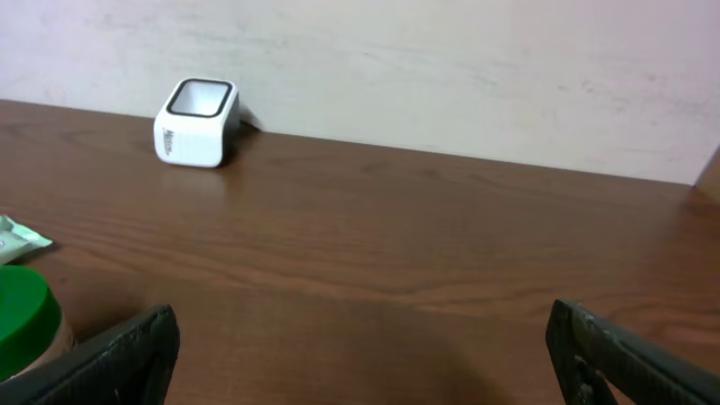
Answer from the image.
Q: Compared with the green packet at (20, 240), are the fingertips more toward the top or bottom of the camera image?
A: Bottom.
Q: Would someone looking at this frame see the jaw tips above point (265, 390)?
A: Yes.
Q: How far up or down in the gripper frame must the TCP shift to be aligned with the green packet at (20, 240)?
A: 0.089 meters down.
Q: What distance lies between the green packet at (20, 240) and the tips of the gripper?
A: Approximately 0.362 meters.
